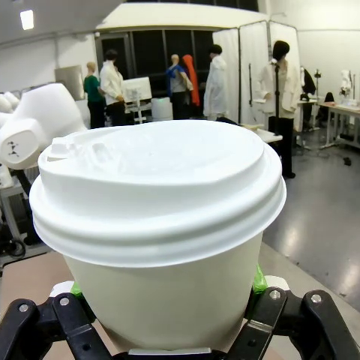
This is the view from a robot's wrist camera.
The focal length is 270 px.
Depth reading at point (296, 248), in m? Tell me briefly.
Approximately 2.13 meters.
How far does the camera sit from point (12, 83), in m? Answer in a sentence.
It's about 5.02 meters away.
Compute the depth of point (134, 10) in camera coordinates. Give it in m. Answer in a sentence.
I'd estimate 5.51 meters.
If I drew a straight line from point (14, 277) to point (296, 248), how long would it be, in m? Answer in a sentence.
It comes to 2.09 meters.
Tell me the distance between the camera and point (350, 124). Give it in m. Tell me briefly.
About 4.84 meters.
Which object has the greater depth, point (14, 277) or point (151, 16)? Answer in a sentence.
Point (151, 16), it's more distant.
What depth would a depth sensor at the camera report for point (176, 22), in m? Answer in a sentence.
I'd say 6.00 meters.
